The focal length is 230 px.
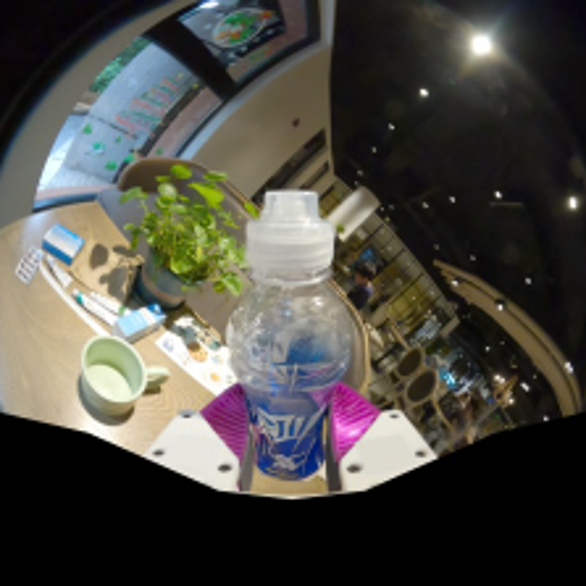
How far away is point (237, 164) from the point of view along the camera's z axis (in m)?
2.099

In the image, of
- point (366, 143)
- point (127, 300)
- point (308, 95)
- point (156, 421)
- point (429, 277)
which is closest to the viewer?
point (156, 421)

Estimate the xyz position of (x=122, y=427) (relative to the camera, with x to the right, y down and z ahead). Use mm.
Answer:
(-255, 202, 219)

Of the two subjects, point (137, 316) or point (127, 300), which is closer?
point (137, 316)

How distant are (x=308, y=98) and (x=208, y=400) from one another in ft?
8.899

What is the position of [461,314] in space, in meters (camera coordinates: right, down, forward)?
(4.558, 0.584, 4.962)

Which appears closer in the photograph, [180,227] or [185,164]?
[180,227]

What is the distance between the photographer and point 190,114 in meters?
1.086

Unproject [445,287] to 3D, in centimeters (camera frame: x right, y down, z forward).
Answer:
(401.4, -12.8, 508.0)

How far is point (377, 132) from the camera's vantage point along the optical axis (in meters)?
2.534

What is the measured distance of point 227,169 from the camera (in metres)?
2.026

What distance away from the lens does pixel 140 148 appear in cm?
99.4

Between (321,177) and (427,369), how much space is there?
501.3 cm

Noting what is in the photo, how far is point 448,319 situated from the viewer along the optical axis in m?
5.162

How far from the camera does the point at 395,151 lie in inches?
105.37

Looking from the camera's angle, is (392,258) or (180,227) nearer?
(180,227)

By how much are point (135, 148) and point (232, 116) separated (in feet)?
2.614

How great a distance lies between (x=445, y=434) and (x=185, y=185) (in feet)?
13.847

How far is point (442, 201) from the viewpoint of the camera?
111.24 inches

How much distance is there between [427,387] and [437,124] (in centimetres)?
299.9

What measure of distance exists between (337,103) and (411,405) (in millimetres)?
4114

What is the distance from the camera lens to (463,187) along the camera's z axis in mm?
2138

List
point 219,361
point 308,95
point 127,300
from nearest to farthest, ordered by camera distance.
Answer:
point 127,300 < point 219,361 < point 308,95
